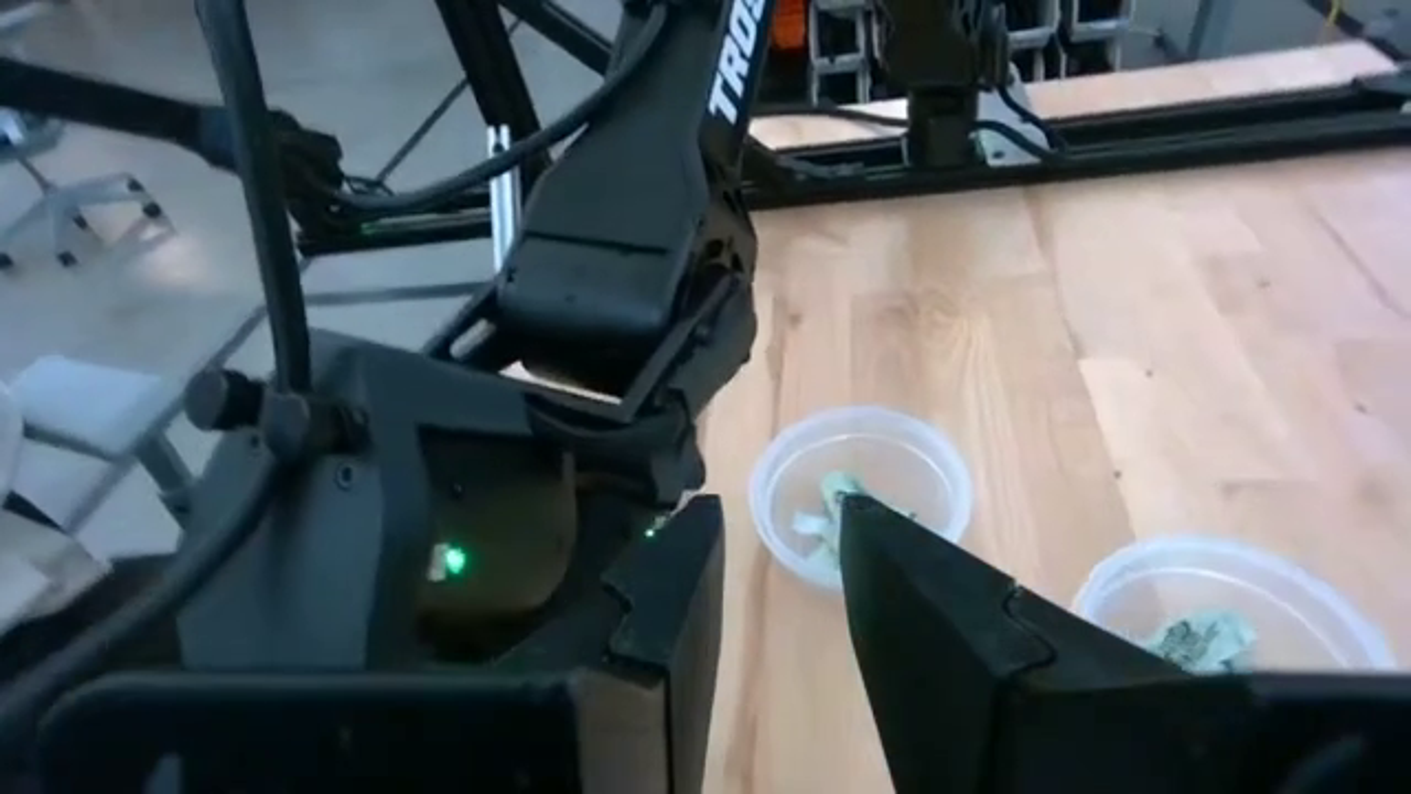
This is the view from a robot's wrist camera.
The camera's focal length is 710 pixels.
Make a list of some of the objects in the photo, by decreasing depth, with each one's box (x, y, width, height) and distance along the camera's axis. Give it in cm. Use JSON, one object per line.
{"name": "clear plastic bowl", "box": [750, 406, 222, 185], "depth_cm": 38.4}
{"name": "crumpled green paper", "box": [1140, 611, 117, 64], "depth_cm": 29.2}
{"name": "clear plastic bowl", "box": [1074, 536, 322, 134], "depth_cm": 28.3}

